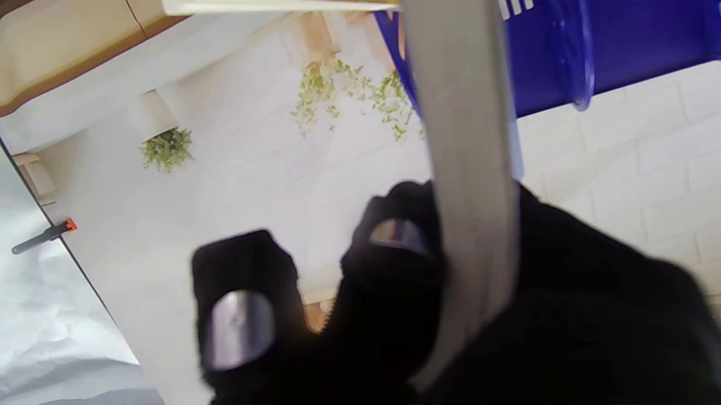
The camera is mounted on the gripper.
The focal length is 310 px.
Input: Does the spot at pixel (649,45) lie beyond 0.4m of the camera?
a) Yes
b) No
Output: b) No
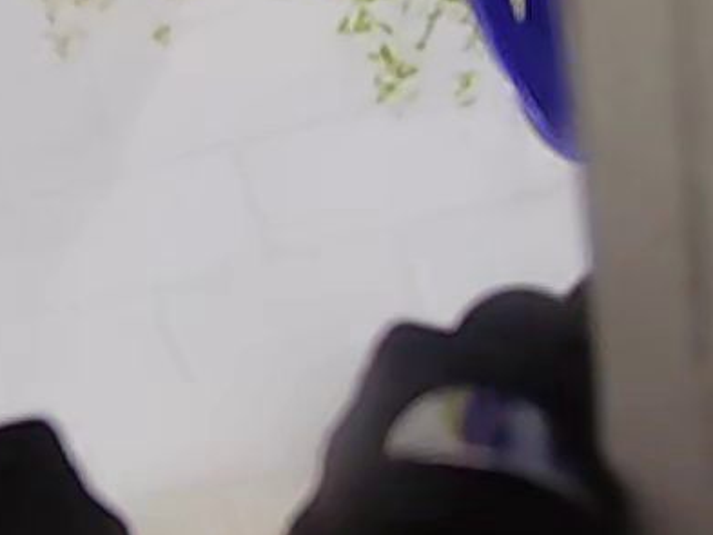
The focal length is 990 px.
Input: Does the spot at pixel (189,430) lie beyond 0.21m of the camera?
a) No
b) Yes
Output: b) Yes
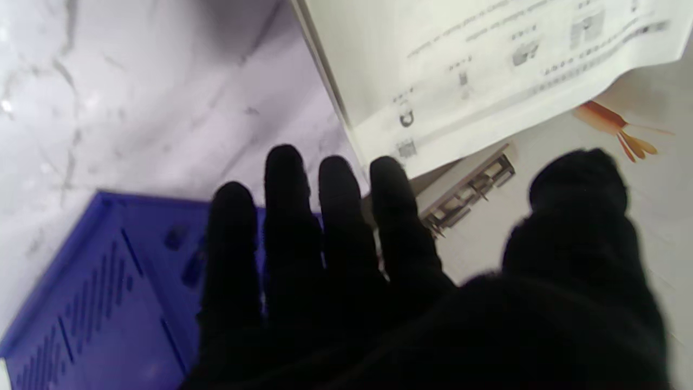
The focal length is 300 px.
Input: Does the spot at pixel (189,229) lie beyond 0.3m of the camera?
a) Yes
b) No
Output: b) No
